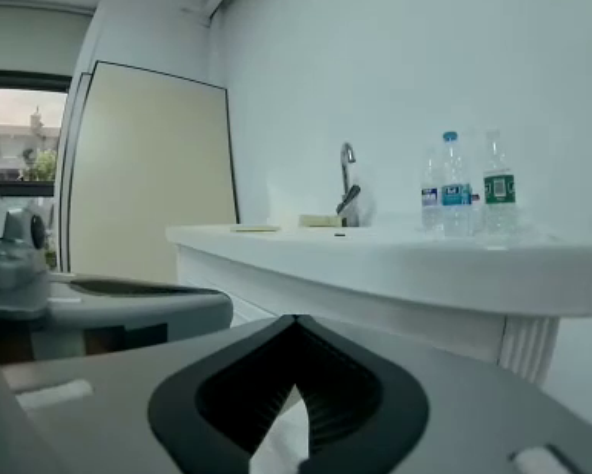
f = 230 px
Operator: Please tell me whether pixel <141, 68> or pixel <385, 275> is farther from the camera.
Robot: pixel <141, 68>
Operator: Find the depth of pixel <235, 146>. (Unit: mm) Roughly is fine. Just the number.
Robot: 1365
Operator: Please compare pixel <338, 52> and pixel <494, 321> and say which is nearer to the camera.
Robot: pixel <494, 321>
Operator: Let me know whether pixel <256, 2> is farther from the camera than 2000 mm. True or false?
Robot: false
Operator: Camera-to-pixel <447, 51> range? (Unit: mm) Roughly is fine. Just the number.
Robot: 466
Operator: How far would I have to move to get from pixel <141, 68> to pixel <494, 321> in a straight line? (Unit: mm) Roughly is fine. Just the number.
Robot: 1831
